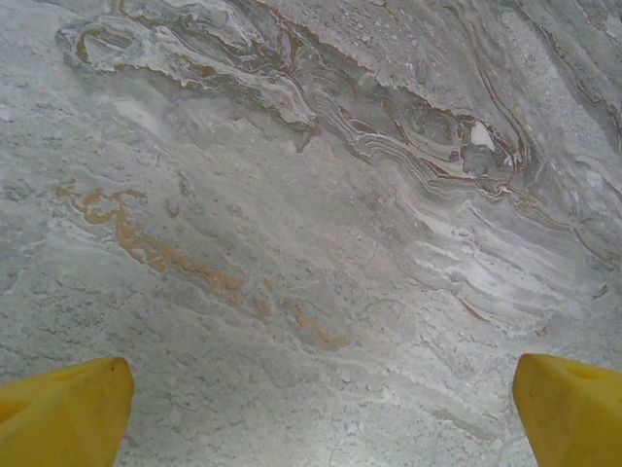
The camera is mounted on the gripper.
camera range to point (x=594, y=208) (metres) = 0.29
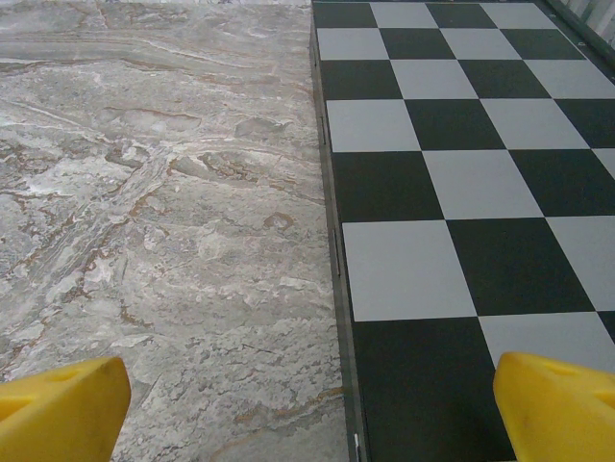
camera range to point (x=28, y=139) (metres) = 0.23
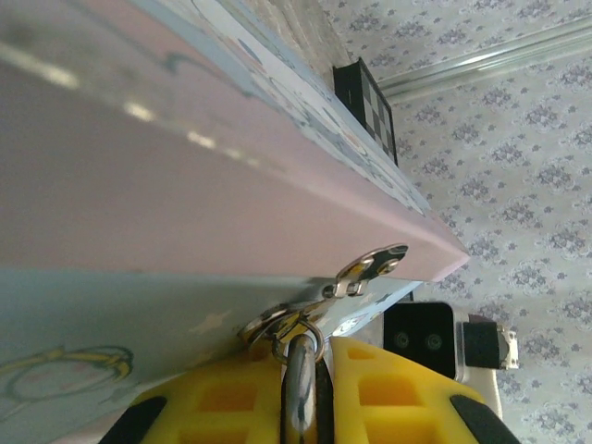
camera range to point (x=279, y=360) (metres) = 0.08
